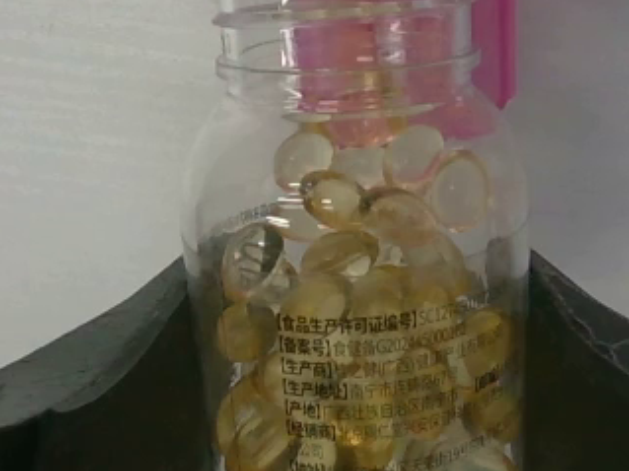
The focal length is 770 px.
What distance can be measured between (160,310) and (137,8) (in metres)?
0.073

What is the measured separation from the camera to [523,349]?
0.401 ft

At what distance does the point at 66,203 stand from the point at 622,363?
5.39 inches

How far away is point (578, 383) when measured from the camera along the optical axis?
0.091 metres

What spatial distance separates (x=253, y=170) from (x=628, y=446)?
0.179ft

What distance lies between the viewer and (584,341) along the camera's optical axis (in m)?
0.093

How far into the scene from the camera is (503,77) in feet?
0.433

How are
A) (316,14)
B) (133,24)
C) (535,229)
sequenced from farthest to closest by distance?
1. (535,229)
2. (133,24)
3. (316,14)

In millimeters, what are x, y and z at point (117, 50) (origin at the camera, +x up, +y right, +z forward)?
(38, -40, 159)

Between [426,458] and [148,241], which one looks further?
[148,241]

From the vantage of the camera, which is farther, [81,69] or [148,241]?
[148,241]

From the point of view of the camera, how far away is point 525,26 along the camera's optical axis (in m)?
0.149

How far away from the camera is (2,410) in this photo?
2.89 inches

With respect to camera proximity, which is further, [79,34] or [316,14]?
[79,34]

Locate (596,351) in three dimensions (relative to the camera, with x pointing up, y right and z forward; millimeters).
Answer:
(-14, 33, 90)

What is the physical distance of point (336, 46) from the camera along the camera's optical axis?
0.097 meters

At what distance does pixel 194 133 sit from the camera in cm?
17.0

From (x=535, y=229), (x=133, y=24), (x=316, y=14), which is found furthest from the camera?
(x=535, y=229)

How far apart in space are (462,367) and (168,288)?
0.045 meters

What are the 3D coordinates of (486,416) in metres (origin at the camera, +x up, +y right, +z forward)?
(-0.024, 0.023, 0.105)

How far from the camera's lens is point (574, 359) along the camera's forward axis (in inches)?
3.67
